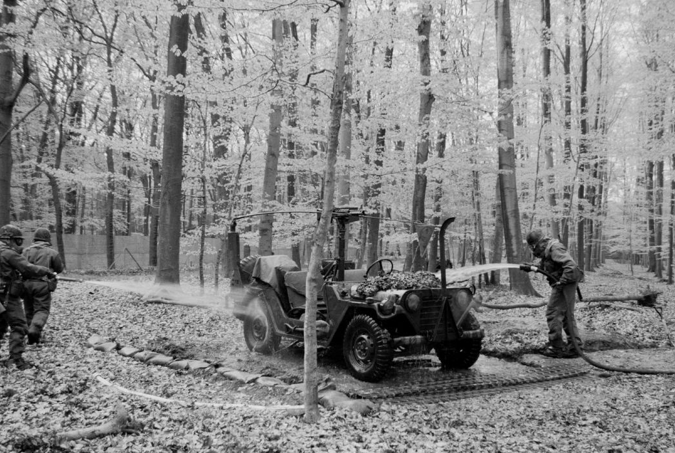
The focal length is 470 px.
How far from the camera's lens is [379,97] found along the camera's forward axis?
1086cm

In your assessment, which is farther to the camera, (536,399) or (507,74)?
(507,74)

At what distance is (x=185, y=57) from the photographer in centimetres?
907

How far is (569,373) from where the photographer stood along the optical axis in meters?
5.23

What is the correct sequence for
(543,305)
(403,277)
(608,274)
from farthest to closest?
(608,274)
(543,305)
(403,277)

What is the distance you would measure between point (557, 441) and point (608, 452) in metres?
0.36

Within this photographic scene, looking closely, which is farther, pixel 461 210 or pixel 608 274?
pixel 608 274

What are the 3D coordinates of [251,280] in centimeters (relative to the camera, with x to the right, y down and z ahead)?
(-116, 75, 652)

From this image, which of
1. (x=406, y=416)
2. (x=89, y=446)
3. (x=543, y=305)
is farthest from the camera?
(x=543, y=305)

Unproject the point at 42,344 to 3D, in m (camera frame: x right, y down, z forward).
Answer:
(-3.37, 1.37, 5.59)

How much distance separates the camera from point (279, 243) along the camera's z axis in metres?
13.8

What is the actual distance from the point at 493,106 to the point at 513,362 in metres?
6.29

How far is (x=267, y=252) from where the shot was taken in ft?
33.6

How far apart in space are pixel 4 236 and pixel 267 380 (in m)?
3.32

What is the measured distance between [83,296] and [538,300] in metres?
8.75

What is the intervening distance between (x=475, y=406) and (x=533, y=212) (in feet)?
40.3

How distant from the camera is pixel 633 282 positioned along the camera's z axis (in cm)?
1651

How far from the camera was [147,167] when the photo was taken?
12.5m

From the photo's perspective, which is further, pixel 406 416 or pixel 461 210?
pixel 461 210

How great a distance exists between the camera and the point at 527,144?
1557 centimetres

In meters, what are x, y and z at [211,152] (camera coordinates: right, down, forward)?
(-3.22, -1.89, 12.61)

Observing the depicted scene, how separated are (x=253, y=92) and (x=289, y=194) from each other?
24.4 feet

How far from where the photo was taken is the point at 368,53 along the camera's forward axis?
27.6 feet
